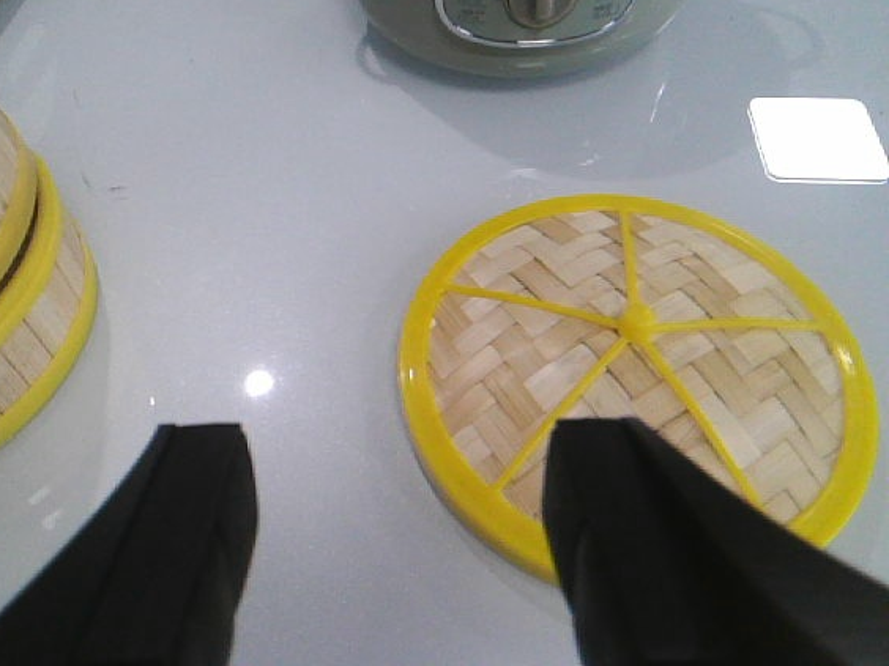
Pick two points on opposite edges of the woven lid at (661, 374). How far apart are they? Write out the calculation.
True span ≈ 21.6 cm
Edge pixels: (406, 407), (858, 349)
Apparent span = sqrt((858 - 406)^2 + (407 - 349)^2) = 456 px
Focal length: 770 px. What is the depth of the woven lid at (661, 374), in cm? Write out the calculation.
Distance from the camera = focal length * true span / apparent span = 770 * 21.6 / 456 = 36.5 cm
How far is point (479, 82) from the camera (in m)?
0.545
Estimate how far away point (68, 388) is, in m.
0.404
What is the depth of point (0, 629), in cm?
7.0
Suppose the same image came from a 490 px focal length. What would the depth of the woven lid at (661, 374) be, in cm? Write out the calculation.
Distance from the camera = focal length * true span / apparent span = 490 * 21.6 / 456 = 23.2 cm
